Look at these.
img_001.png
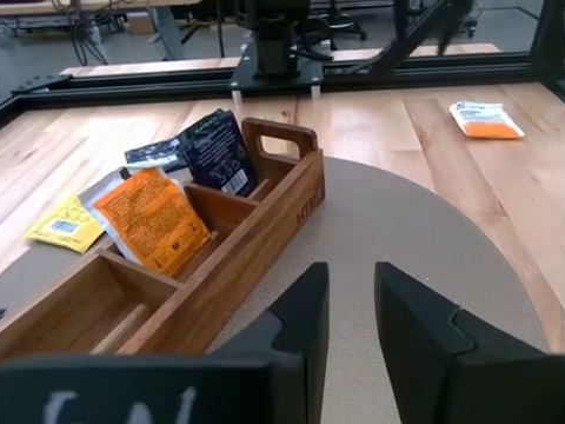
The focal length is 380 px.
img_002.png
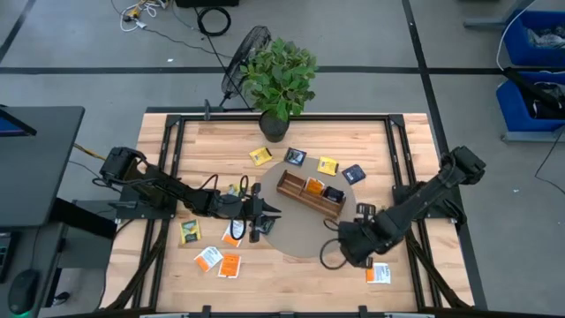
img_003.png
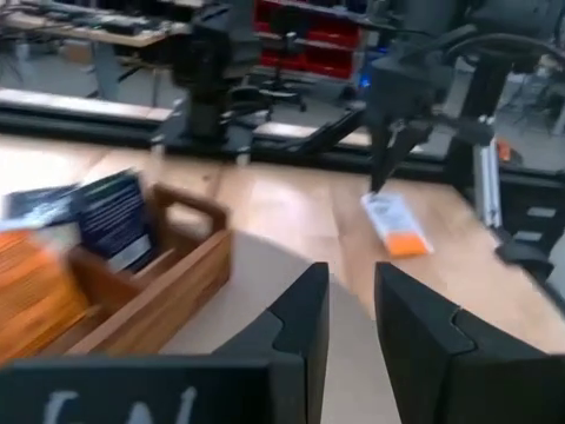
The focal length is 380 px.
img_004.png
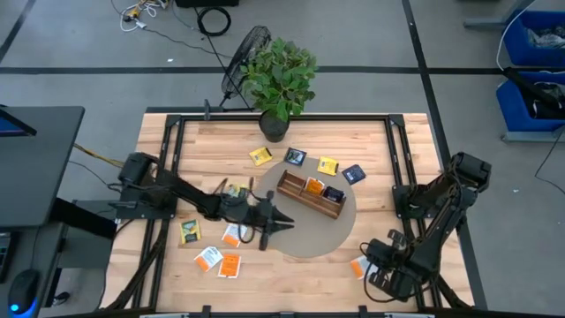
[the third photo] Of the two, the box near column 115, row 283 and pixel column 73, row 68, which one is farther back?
Pixel column 73, row 68 is further.
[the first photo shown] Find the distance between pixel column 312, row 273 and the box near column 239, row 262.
Somewhere around 15.0 centimeters.
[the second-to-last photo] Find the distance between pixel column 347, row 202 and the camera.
Around 46.1 centimeters.
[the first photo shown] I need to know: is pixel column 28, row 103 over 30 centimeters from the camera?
Yes.
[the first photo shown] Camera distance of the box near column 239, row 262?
Close to 24.1 centimeters.
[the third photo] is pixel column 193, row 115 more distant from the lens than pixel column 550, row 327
Yes.
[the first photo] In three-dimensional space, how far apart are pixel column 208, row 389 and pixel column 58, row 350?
They're about 23.6 centimeters apart.
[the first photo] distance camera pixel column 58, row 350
Depth: 22.7 centimeters.
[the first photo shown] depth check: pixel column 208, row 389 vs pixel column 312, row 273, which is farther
My answer is pixel column 312, row 273.
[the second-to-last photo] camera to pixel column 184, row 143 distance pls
That's 50.2 centimeters.
